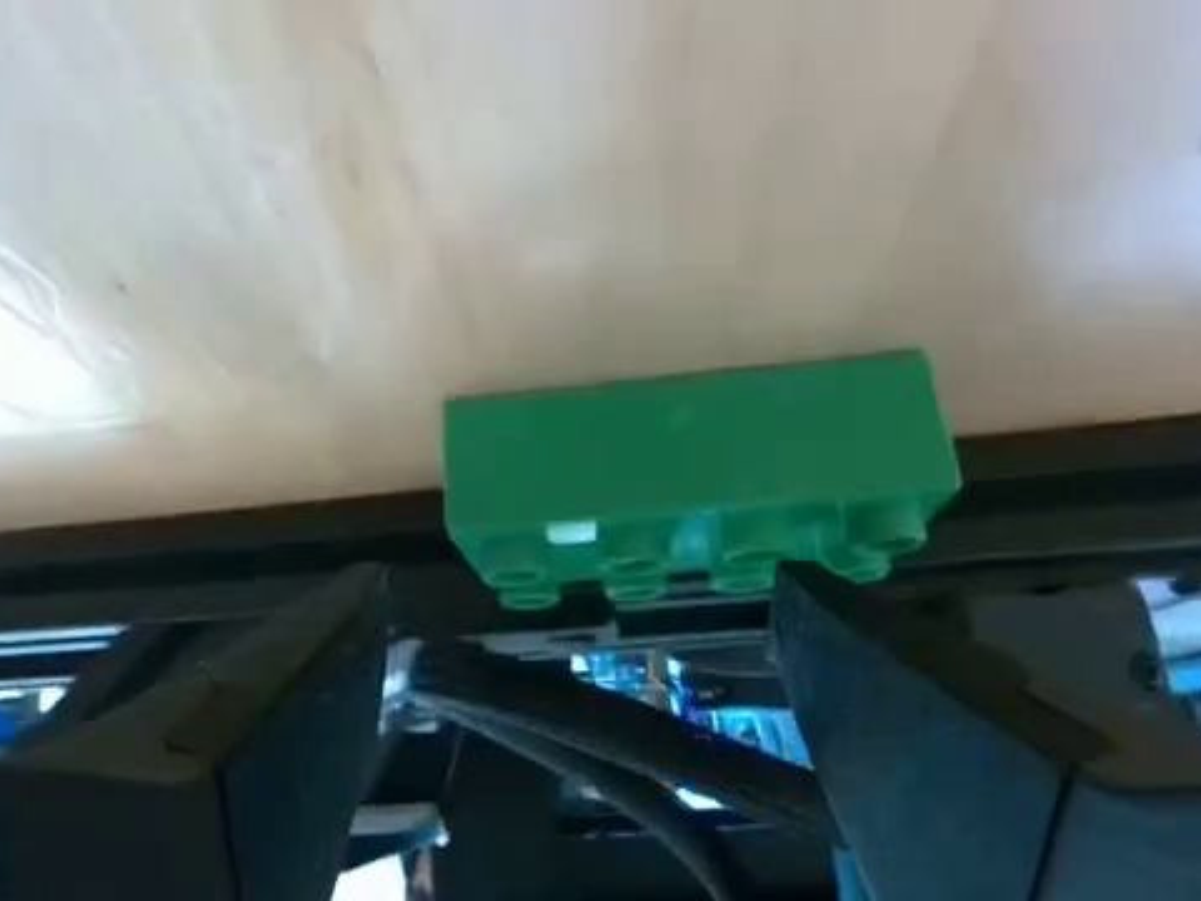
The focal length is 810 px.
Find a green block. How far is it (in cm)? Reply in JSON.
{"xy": [731, 471], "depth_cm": 10.0}
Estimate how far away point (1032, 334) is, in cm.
9.5
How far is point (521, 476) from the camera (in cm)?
10.4
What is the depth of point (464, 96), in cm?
6.1
